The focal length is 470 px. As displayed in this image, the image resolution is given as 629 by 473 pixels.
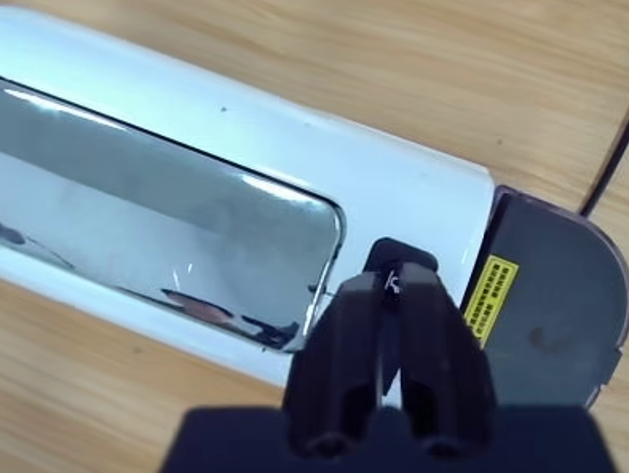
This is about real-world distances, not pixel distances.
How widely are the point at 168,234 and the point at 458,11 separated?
0.908 feet

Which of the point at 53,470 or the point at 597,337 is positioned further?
the point at 53,470

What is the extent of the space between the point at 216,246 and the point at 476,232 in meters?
0.078

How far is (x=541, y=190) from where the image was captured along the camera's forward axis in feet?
1.068

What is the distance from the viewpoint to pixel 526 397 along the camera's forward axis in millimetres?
178

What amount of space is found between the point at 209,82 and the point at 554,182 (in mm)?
253

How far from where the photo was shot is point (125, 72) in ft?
0.561

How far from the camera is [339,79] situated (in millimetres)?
358

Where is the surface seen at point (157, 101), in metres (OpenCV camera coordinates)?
(-0.047, -0.041, 0.163)

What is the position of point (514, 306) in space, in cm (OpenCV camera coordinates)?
(7.9, 2.7, 17.7)

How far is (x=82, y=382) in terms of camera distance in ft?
1.397

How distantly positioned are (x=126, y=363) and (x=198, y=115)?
316mm

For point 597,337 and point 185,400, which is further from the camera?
point 185,400

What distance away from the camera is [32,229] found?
0.546 feet

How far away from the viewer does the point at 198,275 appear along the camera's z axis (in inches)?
6.01

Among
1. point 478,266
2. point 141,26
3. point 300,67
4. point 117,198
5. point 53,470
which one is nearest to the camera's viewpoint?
point 117,198

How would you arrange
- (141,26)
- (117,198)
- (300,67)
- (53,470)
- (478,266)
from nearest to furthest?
1. (117,198)
2. (478,266)
3. (300,67)
4. (141,26)
5. (53,470)

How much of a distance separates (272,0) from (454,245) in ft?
0.963

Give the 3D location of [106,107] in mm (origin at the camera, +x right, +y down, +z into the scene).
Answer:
(-62, -38, 162)

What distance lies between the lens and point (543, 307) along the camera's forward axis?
0.571 ft

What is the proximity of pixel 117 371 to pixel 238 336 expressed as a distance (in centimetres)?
31.0

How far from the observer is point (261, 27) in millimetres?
370

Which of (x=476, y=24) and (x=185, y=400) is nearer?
(x=476, y=24)
